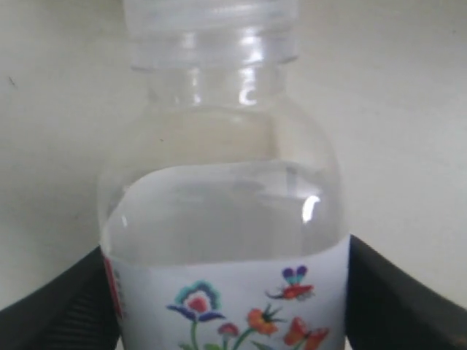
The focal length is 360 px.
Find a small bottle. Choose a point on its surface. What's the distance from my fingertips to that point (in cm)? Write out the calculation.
Where the fingertips would meet: at (236, 261), depth ≈ 12.0 cm
Small bottle: at (252, 276), depth ≈ 7.9 cm
Forward = object depth − fingertip depth = 7.9 − 12.0 = -4.1 cm
Right of the fingertips ≈ 0.3 cm
Down from the fingertips ≈ -0.8 cm
Distance = √(forward² + right² + down²) = √((-4.1)² + 0.3² + (-0.8)²) = 4.2 cm
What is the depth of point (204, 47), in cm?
12.5
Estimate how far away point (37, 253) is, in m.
0.149
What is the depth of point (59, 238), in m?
0.146
